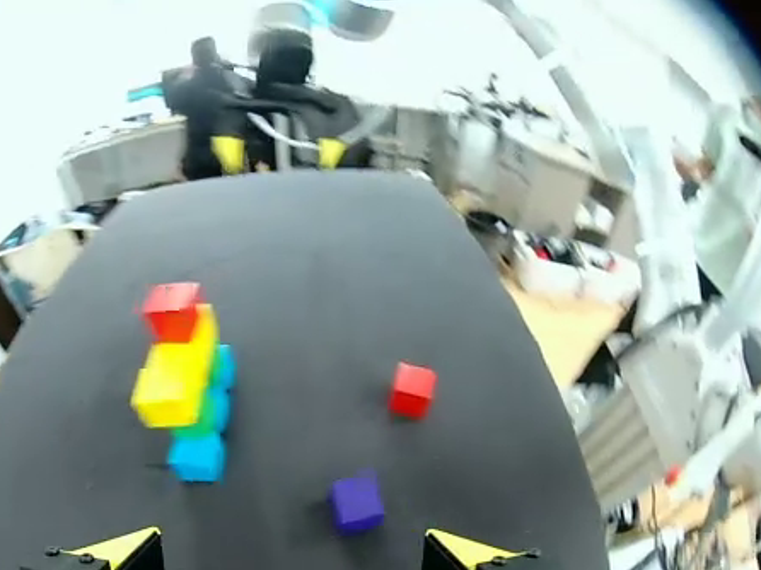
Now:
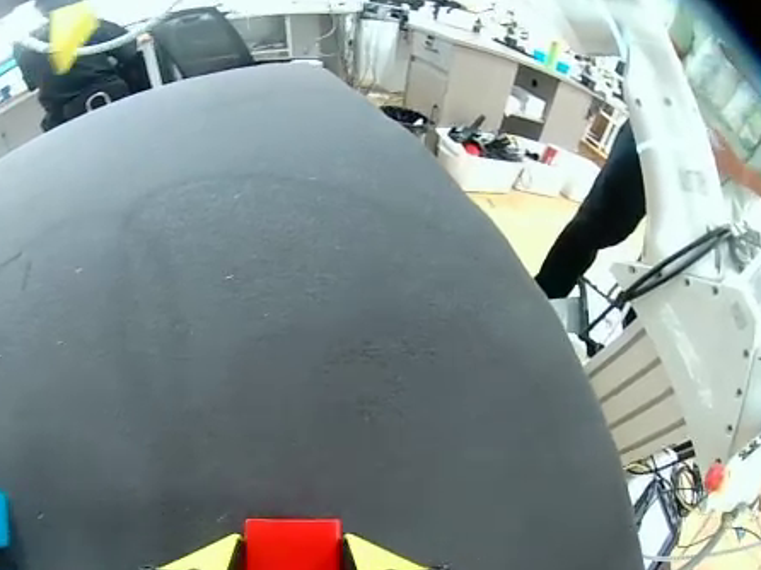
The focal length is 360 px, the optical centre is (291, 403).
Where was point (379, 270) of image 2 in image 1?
[446, 311]
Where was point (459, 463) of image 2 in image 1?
[474, 391]
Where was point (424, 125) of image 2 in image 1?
[503, 228]
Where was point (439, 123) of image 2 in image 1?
[517, 227]
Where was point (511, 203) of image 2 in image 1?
[572, 309]
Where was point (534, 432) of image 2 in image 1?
[514, 389]
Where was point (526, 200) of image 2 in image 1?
[586, 306]
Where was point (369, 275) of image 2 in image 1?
[440, 312]
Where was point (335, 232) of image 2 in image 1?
[426, 291]
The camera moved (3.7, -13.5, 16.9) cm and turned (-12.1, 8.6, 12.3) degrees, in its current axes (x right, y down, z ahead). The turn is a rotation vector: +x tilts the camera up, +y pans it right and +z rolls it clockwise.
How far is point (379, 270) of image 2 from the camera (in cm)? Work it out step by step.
Match in image 1: (446, 311)
Lens distortion: too large to triangulate
Depth by eye ~ 18.8 cm
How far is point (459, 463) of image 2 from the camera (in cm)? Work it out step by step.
Match in image 1: (474, 391)
Lens distortion: too large to triangulate
Depth by eye ~ 14.6 cm
